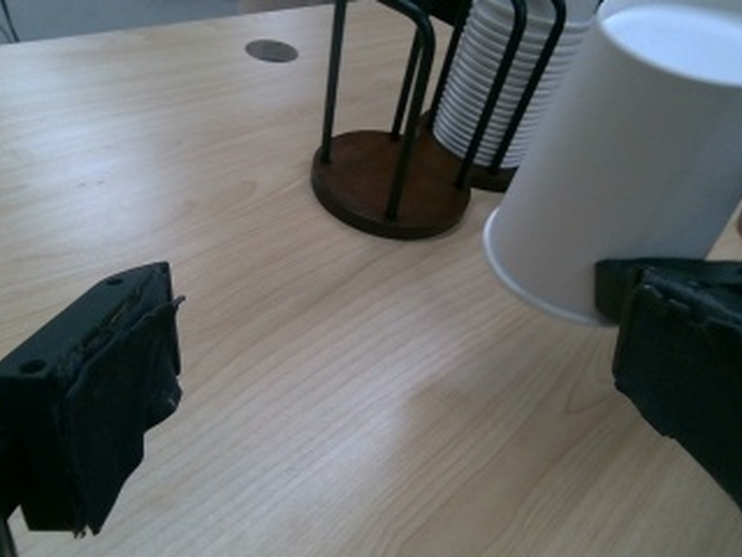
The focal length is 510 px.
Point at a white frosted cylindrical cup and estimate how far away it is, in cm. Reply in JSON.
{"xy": [682, 91], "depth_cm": 12.9}
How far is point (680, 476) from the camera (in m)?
0.22
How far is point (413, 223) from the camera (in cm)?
30.4
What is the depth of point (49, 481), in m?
0.07
